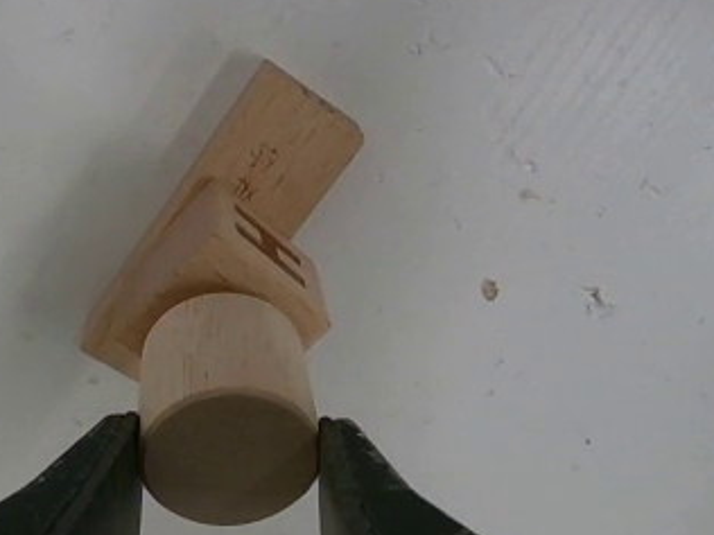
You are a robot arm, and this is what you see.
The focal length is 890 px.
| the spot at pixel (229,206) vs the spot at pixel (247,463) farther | The spot at pixel (229,206). |
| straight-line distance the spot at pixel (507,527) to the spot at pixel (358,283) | 3.6 inches. |
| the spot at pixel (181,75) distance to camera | 7.3 inches. |
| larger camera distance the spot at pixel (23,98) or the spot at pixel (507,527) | The spot at pixel (507,527). |
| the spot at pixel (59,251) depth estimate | 7.7 inches. |
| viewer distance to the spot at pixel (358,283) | 8.3 inches. |
